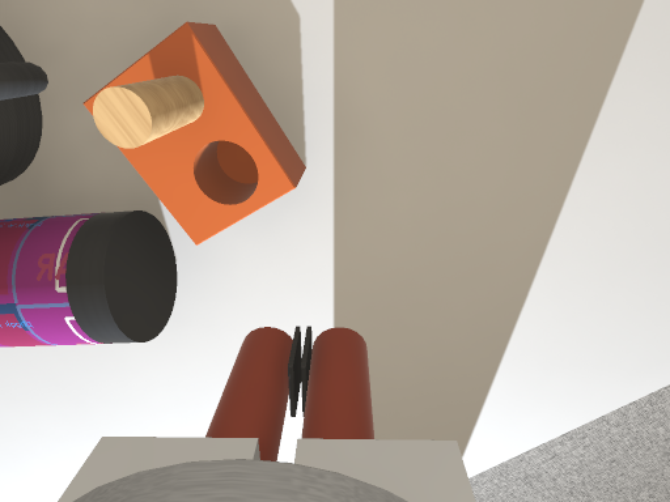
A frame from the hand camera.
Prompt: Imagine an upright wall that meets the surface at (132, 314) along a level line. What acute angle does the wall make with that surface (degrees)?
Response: 0

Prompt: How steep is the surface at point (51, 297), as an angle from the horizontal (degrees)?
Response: 15

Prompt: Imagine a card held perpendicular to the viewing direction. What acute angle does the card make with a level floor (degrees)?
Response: 27

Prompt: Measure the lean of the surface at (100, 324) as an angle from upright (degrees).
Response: 78

